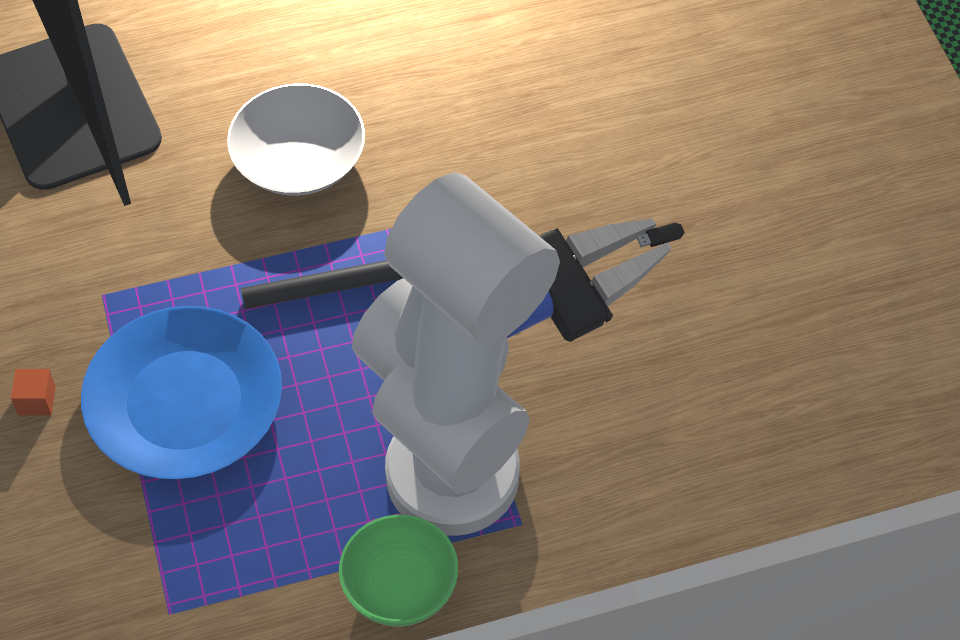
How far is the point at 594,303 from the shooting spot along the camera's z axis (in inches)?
79.82

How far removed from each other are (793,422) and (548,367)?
10.93 inches

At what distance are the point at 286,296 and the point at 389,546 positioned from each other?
335 millimetres

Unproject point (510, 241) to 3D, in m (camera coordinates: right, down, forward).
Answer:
(0.027, -0.070, 1.721)

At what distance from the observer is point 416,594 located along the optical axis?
79.32 inches

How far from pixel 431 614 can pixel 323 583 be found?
13.5cm

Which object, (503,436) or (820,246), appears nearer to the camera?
(503,436)

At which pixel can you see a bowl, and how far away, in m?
(398, 570), 2.030 m

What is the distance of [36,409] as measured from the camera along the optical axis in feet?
6.971

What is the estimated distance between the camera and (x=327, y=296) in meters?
2.218

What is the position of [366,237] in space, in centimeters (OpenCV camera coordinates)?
(-13.3, -9.7, 226.2)

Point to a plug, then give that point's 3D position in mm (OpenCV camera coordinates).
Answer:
(661, 235), at (196, -91, 2086)

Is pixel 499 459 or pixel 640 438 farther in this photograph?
pixel 640 438

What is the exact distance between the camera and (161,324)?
217.7cm

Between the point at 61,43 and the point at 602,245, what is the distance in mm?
628

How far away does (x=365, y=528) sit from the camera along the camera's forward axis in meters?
2.011

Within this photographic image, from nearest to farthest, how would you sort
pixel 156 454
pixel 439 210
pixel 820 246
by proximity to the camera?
1. pixel 439 210
2. pixel 156 454
3. pixel 820 246

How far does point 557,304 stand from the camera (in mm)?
2022

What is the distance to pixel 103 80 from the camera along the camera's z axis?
2377 mm
